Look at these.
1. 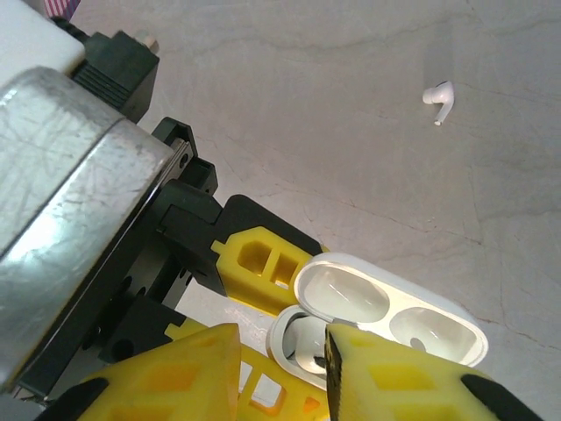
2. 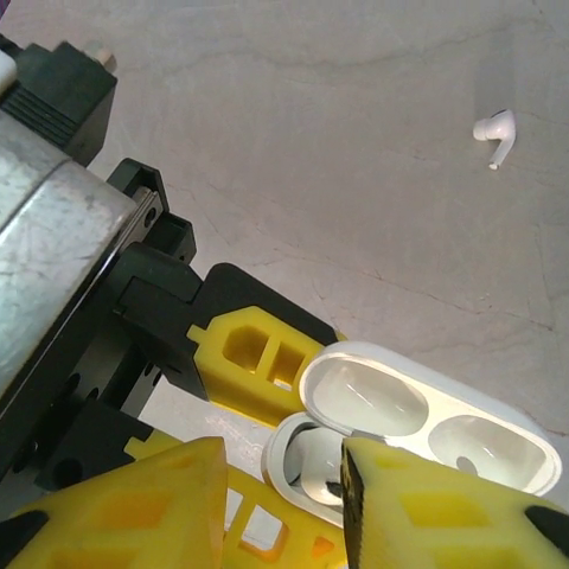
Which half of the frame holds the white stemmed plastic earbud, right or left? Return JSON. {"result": "right"}
